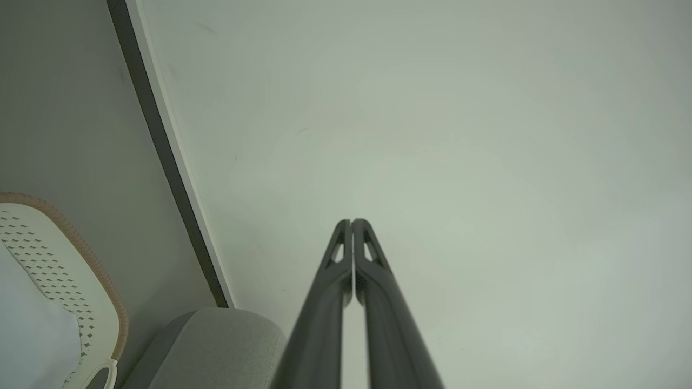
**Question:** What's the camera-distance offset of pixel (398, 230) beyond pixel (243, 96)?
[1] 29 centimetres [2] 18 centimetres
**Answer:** [2]

